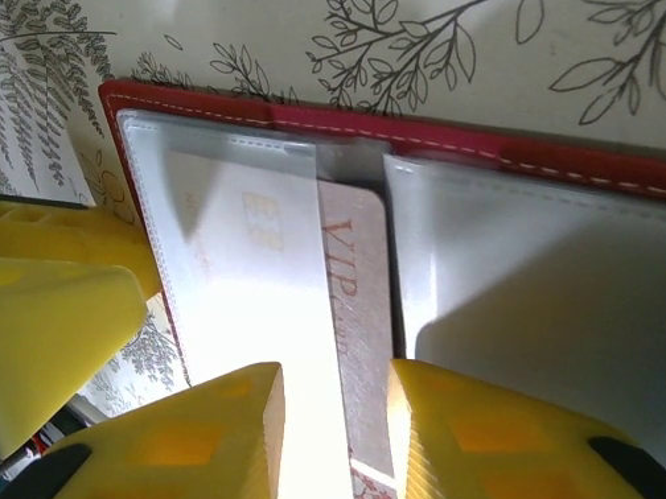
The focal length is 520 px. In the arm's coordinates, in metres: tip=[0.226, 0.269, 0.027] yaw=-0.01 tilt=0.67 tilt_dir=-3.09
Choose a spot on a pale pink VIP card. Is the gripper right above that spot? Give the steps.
Pale pink VIP card: pixel (356, 296)
Going straight down, the gripper lands at: (380, 340)
Offset right in the picture ≈ -0.005 m
Offset up in the picture ≈ 0.009 m
Picture right, in the arm's axes = (cos(yaw), sin(yaw)) = (cos(-0.01), sin(-0.01)) = (1.000, -0.010)
Picture up, in the arm's axes = (-sin(yaw), cos(yaw)) = (0.010, 1.000)
Move = offset right · picture right + offset up · picture up = -0.005 · (1.000, -0.010) + 0.009 · (0.010, 1.000) = (-0.005, 0.009) m
Goal = tip + move = (0.226, 0.269) + (-0.005, 0.009) = (0.221, 0.278) m
Distance to move = √((-0.005)² + 0.009²) = 0.010 m
Lined up (within 0.02 m)? 0.010 < 0.02, so yes
